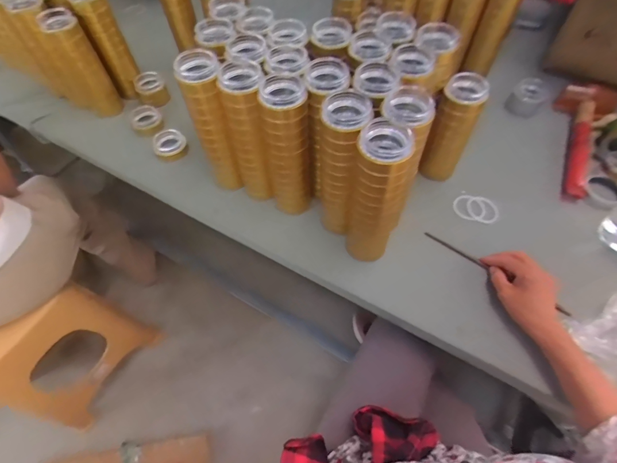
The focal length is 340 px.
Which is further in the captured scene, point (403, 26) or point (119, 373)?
point (119, 373)

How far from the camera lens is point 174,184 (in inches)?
27.83

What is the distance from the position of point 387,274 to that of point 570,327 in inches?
11.52

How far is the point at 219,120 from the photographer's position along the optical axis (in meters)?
0.551

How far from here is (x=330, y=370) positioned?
39.96 inches

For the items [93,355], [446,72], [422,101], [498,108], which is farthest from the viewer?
[93,355]

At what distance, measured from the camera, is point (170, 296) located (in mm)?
1283

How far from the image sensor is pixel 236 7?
1.954 ft

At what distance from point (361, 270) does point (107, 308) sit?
30.05 inches

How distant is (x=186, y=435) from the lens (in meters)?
1.015

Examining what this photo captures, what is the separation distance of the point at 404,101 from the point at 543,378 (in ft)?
1.401

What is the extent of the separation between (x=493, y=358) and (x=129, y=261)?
1.168 meters

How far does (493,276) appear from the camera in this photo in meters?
0.547

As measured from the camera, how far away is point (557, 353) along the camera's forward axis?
0.457 m

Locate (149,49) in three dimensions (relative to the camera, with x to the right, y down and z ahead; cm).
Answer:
(-57.0, -65.0, 122.2)

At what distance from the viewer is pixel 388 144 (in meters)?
0.440

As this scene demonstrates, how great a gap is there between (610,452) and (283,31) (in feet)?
2.303

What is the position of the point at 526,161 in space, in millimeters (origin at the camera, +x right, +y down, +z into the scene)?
(647, -209, 1014)

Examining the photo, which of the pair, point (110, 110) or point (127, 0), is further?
point (127, 0)

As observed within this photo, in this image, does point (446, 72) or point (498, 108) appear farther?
point (498, 108)

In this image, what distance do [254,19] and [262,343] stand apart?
88.7cm

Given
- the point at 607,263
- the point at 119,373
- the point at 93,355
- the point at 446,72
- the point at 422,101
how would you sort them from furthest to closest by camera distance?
the point at 93,355, the point at 119,373, the point at 607,263, the point at 446,72, the point at 422,101

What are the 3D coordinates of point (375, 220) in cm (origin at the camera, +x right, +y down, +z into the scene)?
(9.7, -1.5, 49.5)
